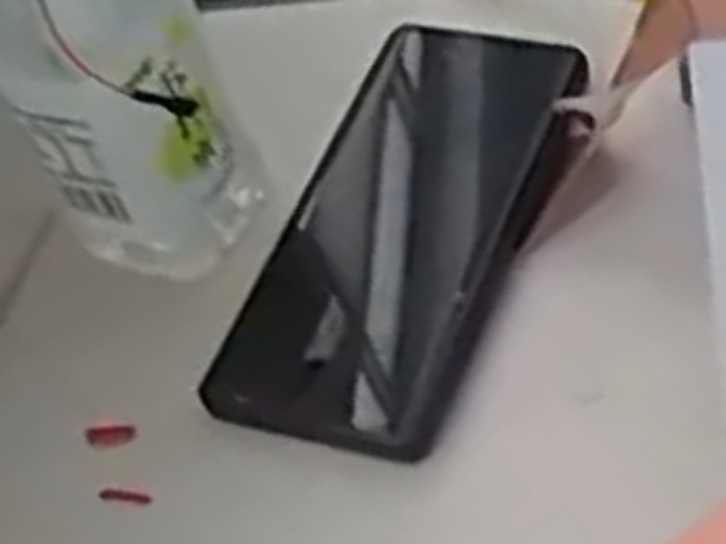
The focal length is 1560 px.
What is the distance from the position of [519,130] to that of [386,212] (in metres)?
0.055

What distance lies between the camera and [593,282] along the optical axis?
49.7 centimetres

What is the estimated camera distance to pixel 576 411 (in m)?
0.464

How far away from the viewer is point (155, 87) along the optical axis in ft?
1.585

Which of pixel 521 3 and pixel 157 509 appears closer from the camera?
pixel 157 509

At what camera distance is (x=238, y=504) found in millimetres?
477

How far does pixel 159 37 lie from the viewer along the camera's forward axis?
1.550ft

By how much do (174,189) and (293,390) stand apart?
75 millimetres

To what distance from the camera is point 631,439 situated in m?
0.449

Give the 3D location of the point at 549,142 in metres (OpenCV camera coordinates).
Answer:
(0.061, -0.043, 0.513)

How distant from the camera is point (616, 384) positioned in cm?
46.5

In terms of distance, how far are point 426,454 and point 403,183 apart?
11.0 centimetres

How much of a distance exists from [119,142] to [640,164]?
6.57 inches

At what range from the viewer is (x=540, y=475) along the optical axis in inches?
17.98

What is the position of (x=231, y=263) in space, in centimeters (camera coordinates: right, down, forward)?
(-4.4, -0.3, 53.8)

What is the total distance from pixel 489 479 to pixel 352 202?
12.2cm

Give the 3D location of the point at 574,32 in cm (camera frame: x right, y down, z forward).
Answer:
(7.4, -8.4, 54.4)

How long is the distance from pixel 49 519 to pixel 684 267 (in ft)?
0.689

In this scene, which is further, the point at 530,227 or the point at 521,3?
the point at 521,3

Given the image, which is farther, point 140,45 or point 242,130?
point 242,130

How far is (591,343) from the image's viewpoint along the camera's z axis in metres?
0.478
